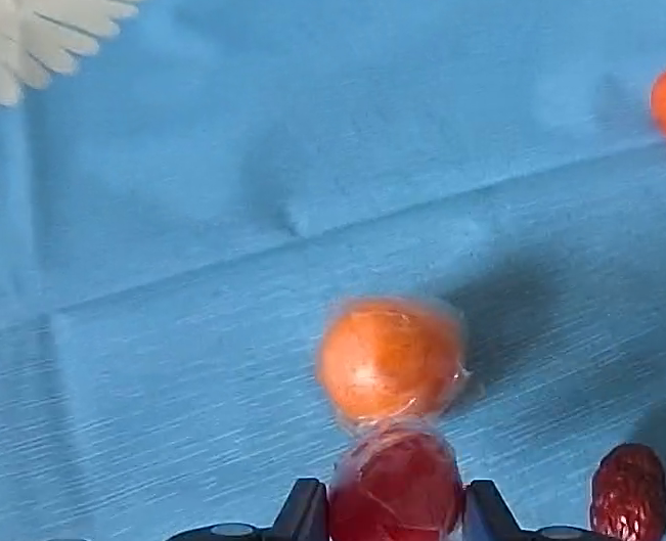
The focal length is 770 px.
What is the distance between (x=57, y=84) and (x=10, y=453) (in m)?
0.167

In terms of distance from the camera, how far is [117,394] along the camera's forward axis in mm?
222

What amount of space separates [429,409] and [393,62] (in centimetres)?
16.5

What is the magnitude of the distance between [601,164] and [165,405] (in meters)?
0.177

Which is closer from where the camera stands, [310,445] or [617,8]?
[310,445]

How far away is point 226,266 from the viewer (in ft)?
0.814

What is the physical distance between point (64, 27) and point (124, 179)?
111 mm

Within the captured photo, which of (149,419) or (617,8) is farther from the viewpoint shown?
(617,8)

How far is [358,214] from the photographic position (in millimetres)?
259

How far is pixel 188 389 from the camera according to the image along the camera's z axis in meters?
0.222

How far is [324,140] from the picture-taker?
0.281 metres

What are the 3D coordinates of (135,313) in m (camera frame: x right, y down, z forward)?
(-0.063, 0.013, 0.239)

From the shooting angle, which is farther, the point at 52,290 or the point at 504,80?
the point at 504,80

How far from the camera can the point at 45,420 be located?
0.712ft

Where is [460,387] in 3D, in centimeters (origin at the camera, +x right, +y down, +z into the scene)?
(3.4, 3.1, 20.1)

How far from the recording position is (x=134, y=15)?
13.08 inches

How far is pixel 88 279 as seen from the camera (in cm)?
24.7

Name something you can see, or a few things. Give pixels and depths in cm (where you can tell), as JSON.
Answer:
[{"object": "blue tablecloth", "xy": [13, 266], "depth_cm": 25.2}, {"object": "film-wrapped red fruit", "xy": [397, 501]}, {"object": "wrapped orange", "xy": [389, 355], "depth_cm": 19.5}, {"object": "wrinkled red date", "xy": [629, 496], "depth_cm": 18.2}]
